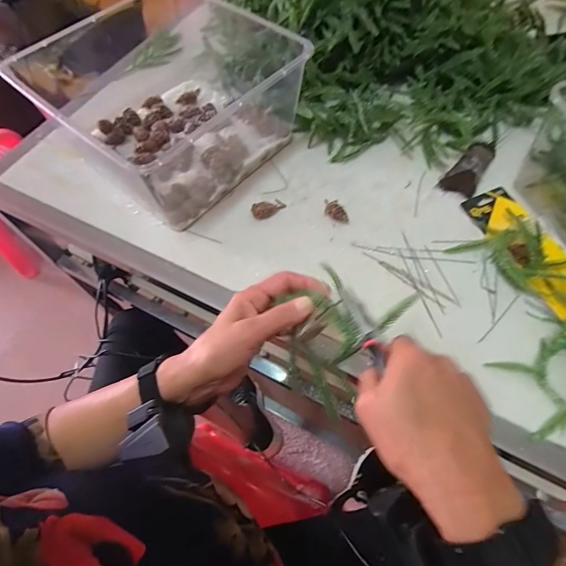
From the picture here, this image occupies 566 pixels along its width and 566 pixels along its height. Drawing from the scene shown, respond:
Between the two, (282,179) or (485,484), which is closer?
(485,484)

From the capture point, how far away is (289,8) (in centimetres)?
56.7

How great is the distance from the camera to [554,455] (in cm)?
37.5

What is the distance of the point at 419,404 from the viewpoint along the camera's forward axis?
0.729 feet

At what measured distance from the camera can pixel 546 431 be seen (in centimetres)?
38.1

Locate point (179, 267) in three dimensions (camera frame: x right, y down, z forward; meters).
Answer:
(-0.139, -0.020, 0.485)

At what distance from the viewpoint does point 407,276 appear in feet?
1.559

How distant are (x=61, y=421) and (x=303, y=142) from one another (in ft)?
1.651

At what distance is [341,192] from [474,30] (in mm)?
349

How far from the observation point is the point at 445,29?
574mm

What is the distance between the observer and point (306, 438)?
3.555ft

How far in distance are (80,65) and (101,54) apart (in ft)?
0.302

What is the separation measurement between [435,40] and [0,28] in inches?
46.57

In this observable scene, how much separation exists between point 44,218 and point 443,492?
0.592 m

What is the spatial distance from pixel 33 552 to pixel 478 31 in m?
0.810

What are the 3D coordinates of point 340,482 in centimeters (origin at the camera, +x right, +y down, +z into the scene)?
(16.0, 55.3, 100.9)

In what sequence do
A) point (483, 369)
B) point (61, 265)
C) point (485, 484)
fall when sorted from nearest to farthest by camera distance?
point (485, 484)
point (483, 369)
point (61, 265)

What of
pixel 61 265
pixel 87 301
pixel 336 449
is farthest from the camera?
pixel 87 301

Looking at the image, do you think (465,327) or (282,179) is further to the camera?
(282,179)

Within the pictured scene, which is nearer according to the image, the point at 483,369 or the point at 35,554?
the point at 35,554

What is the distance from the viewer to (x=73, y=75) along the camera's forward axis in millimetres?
1044

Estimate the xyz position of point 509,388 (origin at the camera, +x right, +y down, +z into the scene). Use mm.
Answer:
(255, 119, 410)

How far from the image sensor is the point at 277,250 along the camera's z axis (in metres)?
0.490
